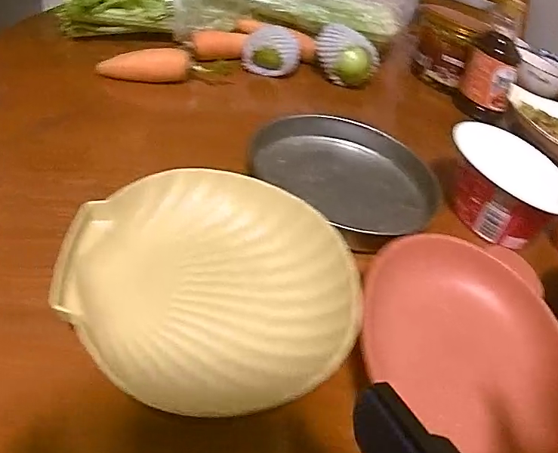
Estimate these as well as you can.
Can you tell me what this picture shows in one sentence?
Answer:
A wooden table holds a cream shell-shaped dish, a pinkish-red oval dish, a round metal pan and a red and white tub, with carrots, green produce and a sauce bottle behind them.
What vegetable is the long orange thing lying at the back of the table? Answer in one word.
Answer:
Carrot
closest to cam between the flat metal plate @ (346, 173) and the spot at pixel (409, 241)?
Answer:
the spot at pixel (409, 241)
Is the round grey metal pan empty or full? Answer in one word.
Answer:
Empty
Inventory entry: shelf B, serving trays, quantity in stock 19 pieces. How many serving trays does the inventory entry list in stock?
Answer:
19 pieces
